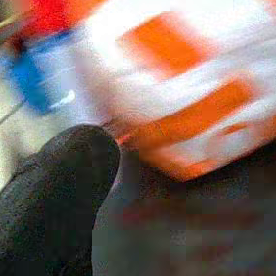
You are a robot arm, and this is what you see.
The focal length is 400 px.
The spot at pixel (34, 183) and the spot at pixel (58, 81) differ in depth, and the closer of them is the spot at pixel (34, 183).
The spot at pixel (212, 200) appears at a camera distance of forty-two centimetres.
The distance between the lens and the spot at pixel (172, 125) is thirty-nine centimetres.
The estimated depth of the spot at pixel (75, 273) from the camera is eight centimetres.
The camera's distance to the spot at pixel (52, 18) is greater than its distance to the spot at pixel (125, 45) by eight centimetres.
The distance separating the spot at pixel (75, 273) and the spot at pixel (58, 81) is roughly forty-six centimetres.
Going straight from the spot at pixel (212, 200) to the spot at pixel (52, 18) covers twenty-five centimetres.
